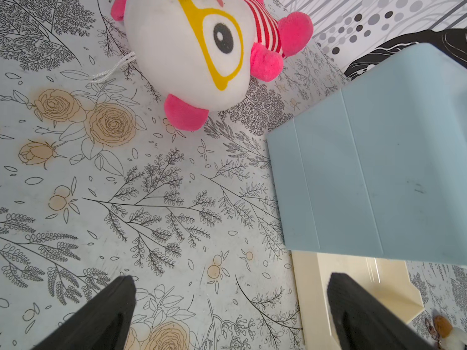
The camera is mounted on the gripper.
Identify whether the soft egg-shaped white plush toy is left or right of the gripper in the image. left
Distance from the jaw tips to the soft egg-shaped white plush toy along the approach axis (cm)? 12.3
